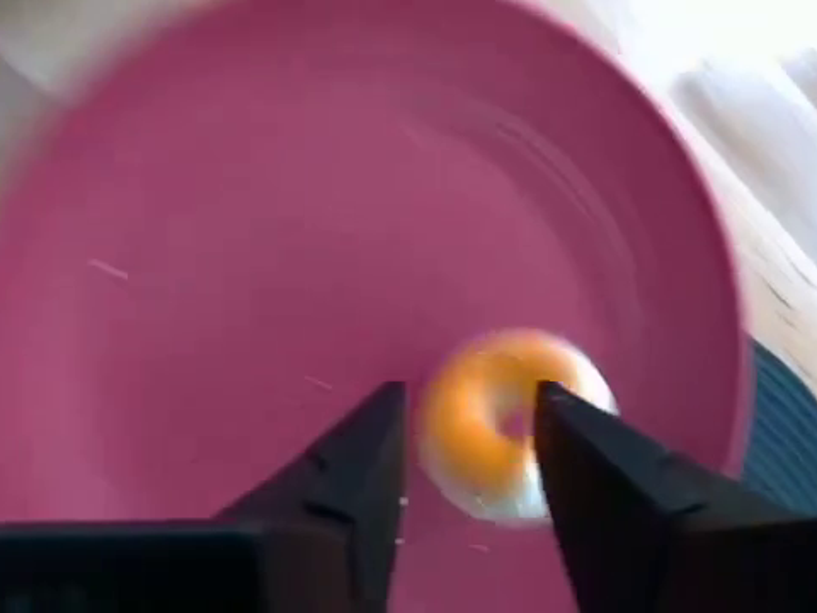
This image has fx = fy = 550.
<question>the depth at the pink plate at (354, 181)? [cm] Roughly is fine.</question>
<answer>16</answer>
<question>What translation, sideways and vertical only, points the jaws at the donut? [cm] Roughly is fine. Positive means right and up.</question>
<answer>0, -2</answer>
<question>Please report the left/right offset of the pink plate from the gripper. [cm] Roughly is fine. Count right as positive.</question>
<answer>-3</answer>
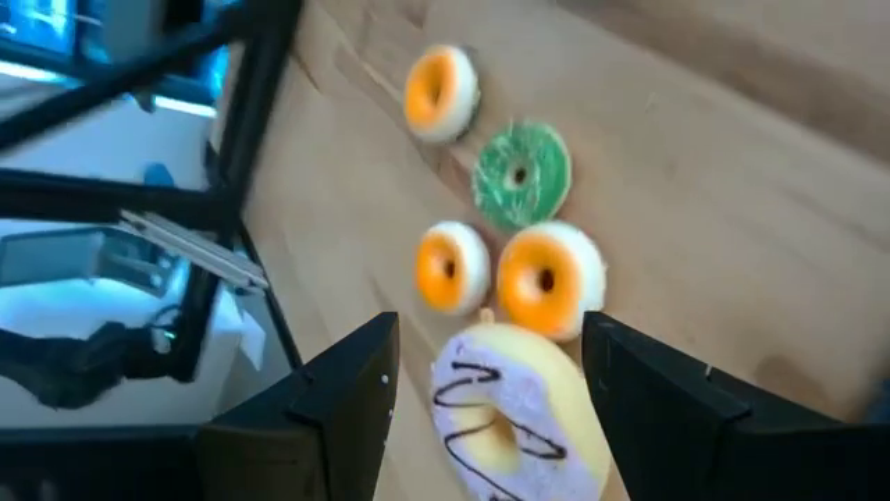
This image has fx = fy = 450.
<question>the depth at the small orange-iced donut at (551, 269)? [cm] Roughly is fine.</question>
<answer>18</answer>
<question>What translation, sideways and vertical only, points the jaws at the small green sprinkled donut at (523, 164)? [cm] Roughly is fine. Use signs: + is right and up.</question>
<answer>2, 2</answer>
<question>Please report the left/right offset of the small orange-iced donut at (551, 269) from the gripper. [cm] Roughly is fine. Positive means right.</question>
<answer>3</answer>
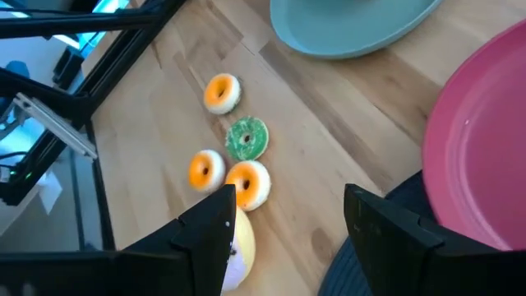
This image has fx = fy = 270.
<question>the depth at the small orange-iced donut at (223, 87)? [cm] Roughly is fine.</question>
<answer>32</answer>
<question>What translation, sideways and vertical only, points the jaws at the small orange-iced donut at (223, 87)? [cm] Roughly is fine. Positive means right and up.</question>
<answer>-6, 1</answer>
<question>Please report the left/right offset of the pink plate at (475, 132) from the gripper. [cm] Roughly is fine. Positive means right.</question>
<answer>13</answer>
